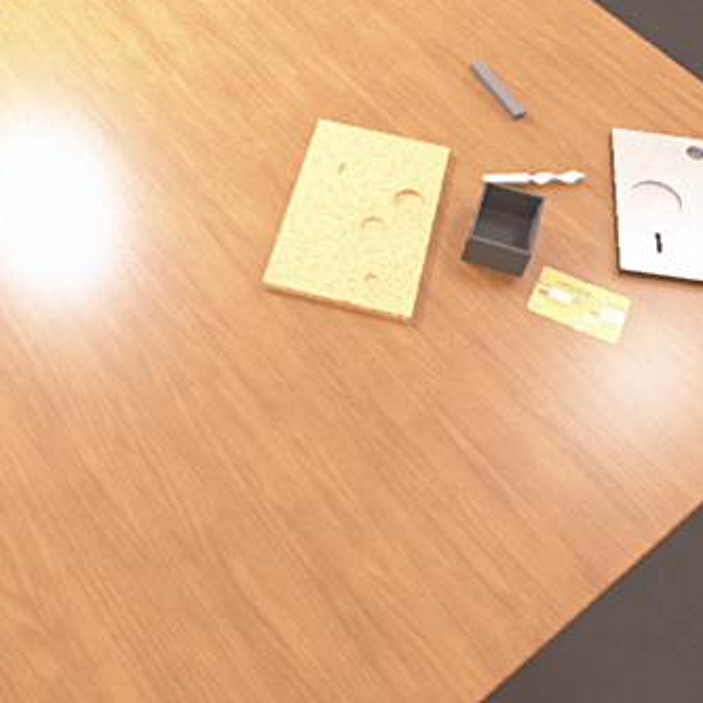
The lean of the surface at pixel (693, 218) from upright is 89°.
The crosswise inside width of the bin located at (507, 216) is 5.5 centimetres.
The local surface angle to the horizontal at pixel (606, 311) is 0°.
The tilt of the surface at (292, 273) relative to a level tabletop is 0°.
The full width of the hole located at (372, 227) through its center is 2.5 centimetres.
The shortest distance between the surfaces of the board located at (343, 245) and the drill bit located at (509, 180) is 3.9 centimetres.
